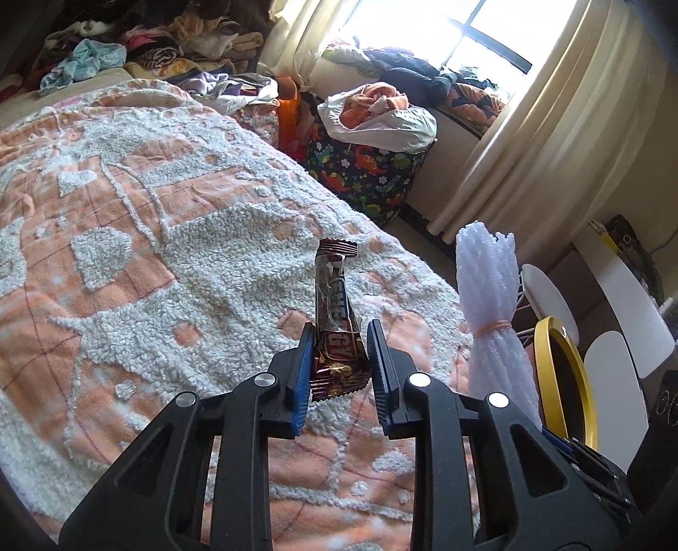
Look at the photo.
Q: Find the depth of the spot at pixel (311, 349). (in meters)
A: 0.101 meters
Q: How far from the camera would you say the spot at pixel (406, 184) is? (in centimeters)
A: 107.3 centimeters
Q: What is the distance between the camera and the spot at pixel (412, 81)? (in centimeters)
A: 100.9 centimeters
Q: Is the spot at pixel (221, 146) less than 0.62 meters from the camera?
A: yes
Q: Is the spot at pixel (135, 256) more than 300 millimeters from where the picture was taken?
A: no
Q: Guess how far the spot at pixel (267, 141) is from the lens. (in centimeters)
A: 114.8 centimeters
